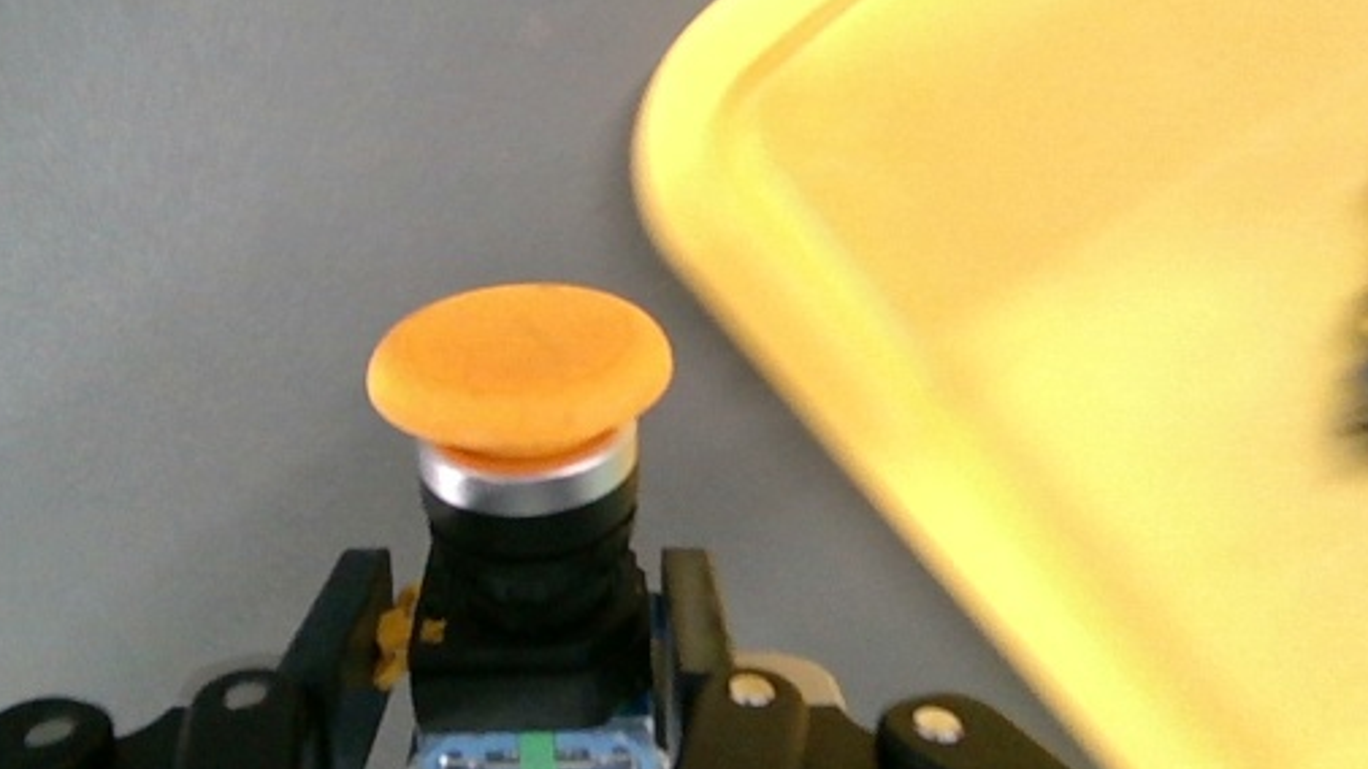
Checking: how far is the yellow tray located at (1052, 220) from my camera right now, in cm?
25 cm
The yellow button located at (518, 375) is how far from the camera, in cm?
13 cm
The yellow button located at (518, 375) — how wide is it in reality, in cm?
4 cm
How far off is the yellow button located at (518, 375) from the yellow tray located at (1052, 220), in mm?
173 mm
